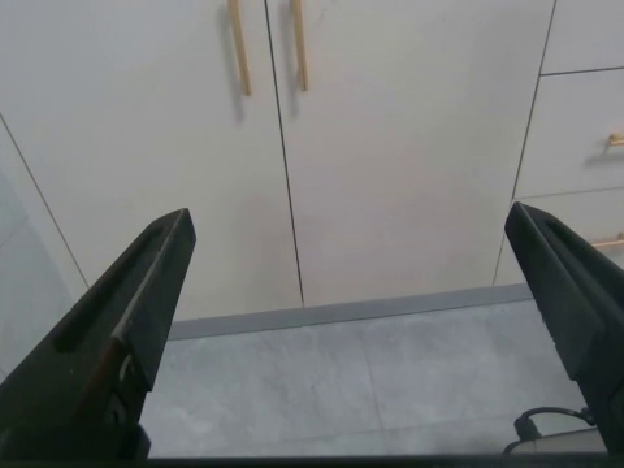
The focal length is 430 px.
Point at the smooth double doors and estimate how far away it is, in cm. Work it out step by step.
Location: (401, 155)
Opposite edges: (25, 159), (518, 159)
Span in the image = 518 - 25 = 493 px
Actual span: about 81.2 cm
Distance from the camera = focal length * actual span / span in the image = 430 * 81.2 / 493 = 70.8 cm
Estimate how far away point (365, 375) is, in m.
0.913
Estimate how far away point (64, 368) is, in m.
0.074
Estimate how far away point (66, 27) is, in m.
0.552
